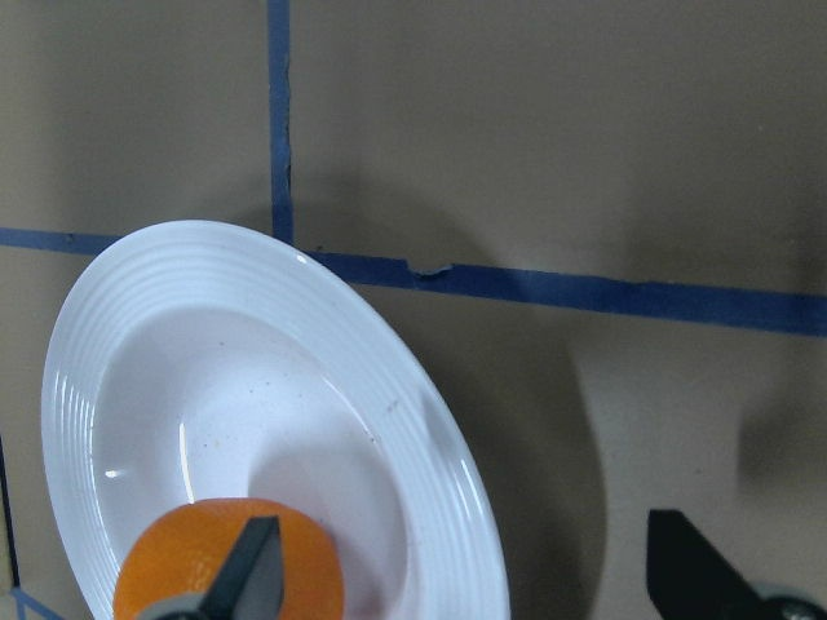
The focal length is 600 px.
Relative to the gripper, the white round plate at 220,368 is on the left.
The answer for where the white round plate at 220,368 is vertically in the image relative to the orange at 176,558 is up.
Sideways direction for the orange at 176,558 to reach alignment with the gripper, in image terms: right.
